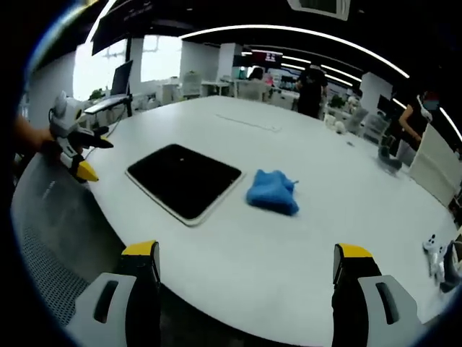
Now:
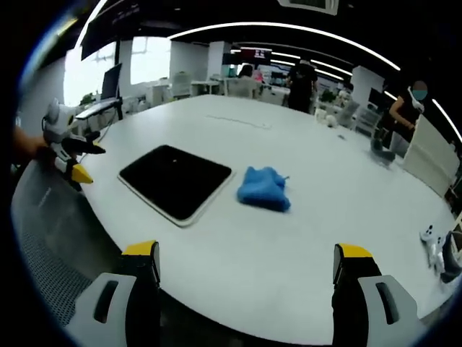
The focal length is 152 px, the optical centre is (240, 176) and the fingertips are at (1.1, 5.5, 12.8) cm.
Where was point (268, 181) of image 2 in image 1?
[277, 184]
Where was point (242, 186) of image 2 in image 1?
[252, 188]
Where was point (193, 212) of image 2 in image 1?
[201, 212]
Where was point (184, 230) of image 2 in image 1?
[191, 229]
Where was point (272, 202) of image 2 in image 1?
[280, 205]
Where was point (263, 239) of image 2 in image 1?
[269, 241]
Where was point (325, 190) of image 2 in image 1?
[332, 195]
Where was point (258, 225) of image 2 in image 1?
[266, 228]
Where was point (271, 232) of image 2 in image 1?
[278, 235]
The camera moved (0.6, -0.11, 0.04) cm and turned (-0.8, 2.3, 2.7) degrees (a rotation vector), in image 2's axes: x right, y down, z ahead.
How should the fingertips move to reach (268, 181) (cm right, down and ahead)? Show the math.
Match in image 1: (277, 184)
Lens distortion: small
With the camera's turn undone = (277, 184) rotated by (0.8, -2.3, -2.7) degrees = (271, 180)
Disparity in x = 271 − 268 = 3 px, too small to triangulate
Estimated depth ≈ 25.6 cm
Right of the camera = (x − centre x) × depth / focal length = (268 − 240) × 25.6 / 152 = 4.7 cm
Down from the camera = (y − centre y) × depth / focal length = (181 − 176) × 25.6 / 152 = 0.8 cm
From the fingertips = (right, down, depth) − fingertips = (4.7, 0.8, 25.6) − (1.1, 5.5, 12.8) = (3.6, -4.7, 12.8) cm
Is that point where the fingertips would close? no
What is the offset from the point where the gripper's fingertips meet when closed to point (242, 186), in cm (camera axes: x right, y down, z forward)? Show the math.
Match in image 1: (252, 188)
Lens distortion: small
With the camera's turn undone = (252, 188) rotated by (0.8, -2.3, -2.7) degrees = (246, 185)
Disparity in x = 246 − 242 = 4 px, too small to triangulate
Estimated depth ≈ 25.9 cm
Right of the camera = (x − centre x) × depth / focal length = (242 − 240) × 25.9 / 152 = 0.3 cm
Down from the camera = (y − centre y) × depth / focal length = (186 − 176) × 25.9 / 152 = 1.7 cm
From the fingertips = (right, down, depth) − fingertips = (0.3, 1.7, 25.9) − (1.1, 5.5, 12.8) = (-0.8, -3.8, 13.1) cm
Is that point where the fingertips would close? no
